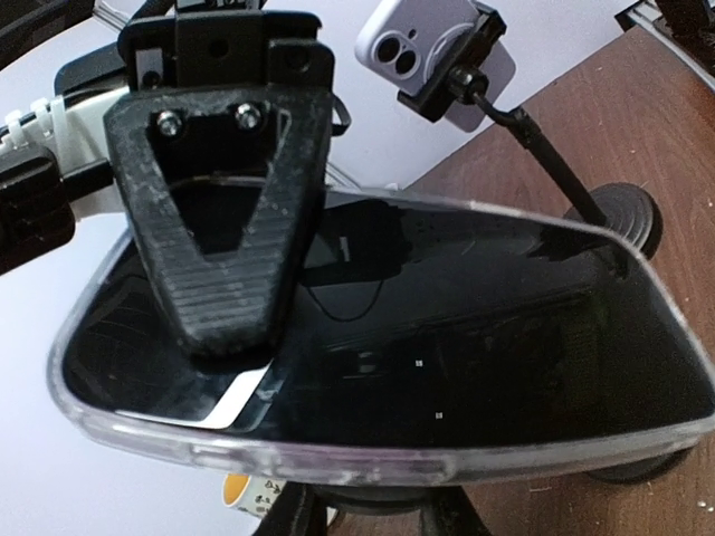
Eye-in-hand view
more distant: the surface at (294, 476) or the surface at (665, 95):
the surface at (665, 95)
more distant: the surface at (438, 471) or the surface at (574, 103):
the surface at (574, 103)
the surface at (606, 113) to the surface at (438, 471) straight line:
49.1 centimetres
the surface at (478, 436) depth (from camera):
7.2 centimetres
3D distance between the surface at (574, 103) and the surface at (478, 436):
54.6 centimetres
the surface at (568, 20) to the surface at (665, 95) dist:
30.6 centimetres
